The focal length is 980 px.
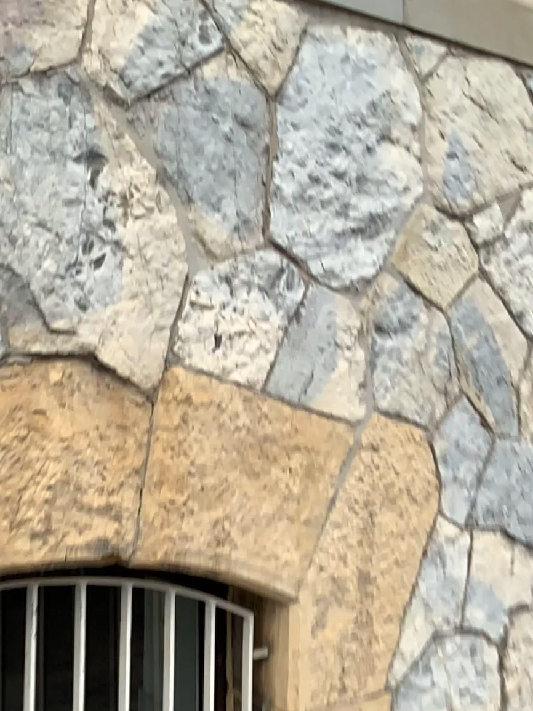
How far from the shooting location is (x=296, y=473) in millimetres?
2157

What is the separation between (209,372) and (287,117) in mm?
593

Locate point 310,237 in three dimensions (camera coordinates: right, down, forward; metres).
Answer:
(0.10, -0.26, 2.19)

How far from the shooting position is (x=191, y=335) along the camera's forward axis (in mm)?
1999

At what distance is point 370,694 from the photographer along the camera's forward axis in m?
2.29

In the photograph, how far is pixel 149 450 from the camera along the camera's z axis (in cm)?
193

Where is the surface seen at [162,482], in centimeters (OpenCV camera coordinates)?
(-21, 25, 195)

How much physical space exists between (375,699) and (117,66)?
60.1 inches

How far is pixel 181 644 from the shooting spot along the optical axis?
6.91 ft

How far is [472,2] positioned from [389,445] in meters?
1.16

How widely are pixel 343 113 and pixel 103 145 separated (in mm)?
640

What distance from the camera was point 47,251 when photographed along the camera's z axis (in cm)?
179

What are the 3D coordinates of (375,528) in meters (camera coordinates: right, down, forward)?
(0.26, 0.41, 2.31)

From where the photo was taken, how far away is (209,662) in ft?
6.84

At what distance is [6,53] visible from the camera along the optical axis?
176cm

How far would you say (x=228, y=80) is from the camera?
2.07m
